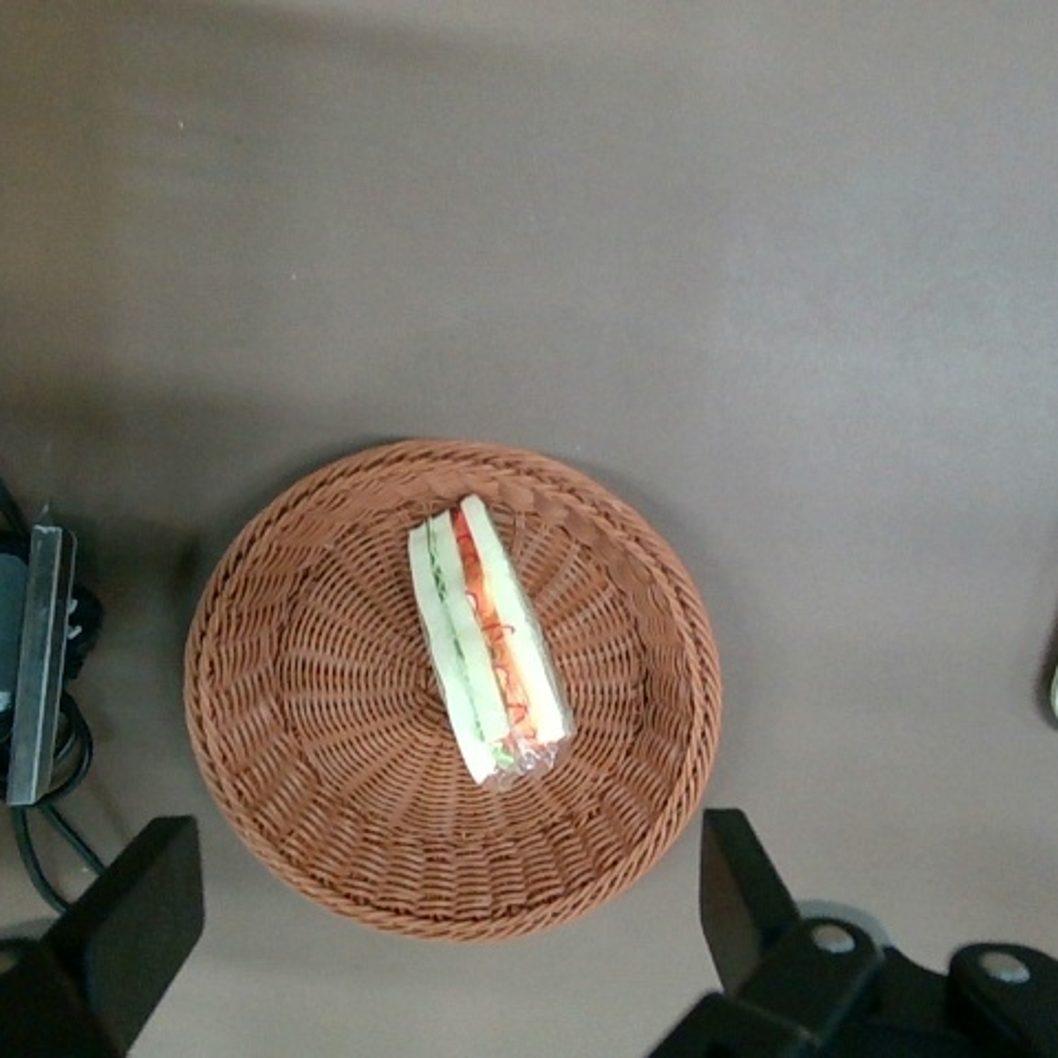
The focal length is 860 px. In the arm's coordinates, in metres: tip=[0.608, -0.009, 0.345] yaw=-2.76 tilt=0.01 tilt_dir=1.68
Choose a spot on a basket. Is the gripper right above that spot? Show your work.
Basket: pixel (314, 710)
Going straight down, the gripper lands at: (545, 530)
Error right in the image ≈ -0.140 m
Error up in the image ≈ -0.108 m
Image right, in the arm's axes = (cos(yaw), sin(yaw)) = (cos(-2.76), sin(-2.76)) = (-0.928, -0.372)
Image up, in the arm's axes = (-sin(yaw), cos(yaw)) = (0.372, -0.928)
Move = error right * image right + error up * image up = -0.140 * (-0.928, -0.372) + (-0.108) * (0.372, -0.928) = (0.090, 0.152) m
New position = tip + move = (0.608, -0.009) + (0.090, 0.152) = (0.698, 0.143) m
Length of the move = sqrt(0.090^2 + 0.152^2) = 0.177 m
Lined up (within 0.02 m)? 0.177 >= 0.02, so no
